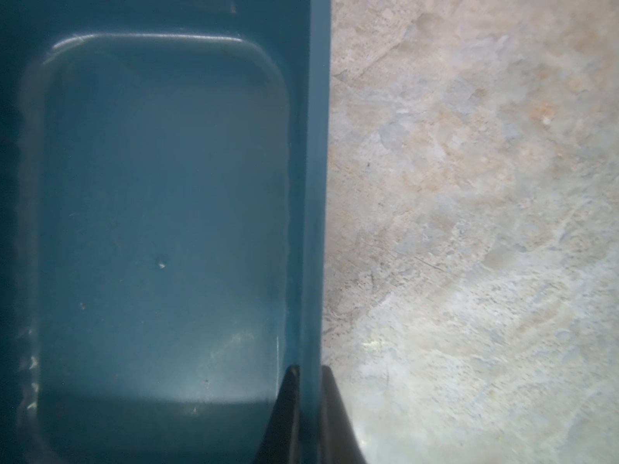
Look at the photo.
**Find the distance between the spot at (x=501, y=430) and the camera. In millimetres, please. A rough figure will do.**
~140 mm

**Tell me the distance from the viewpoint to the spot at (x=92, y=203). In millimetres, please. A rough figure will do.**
~135 mm

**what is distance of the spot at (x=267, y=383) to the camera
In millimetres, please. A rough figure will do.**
~135 mm

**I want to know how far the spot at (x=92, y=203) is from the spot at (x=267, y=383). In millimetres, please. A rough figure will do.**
~127 mm

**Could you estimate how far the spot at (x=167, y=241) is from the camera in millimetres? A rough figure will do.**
~135 mm

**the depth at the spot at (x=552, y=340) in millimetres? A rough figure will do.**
~139 mm

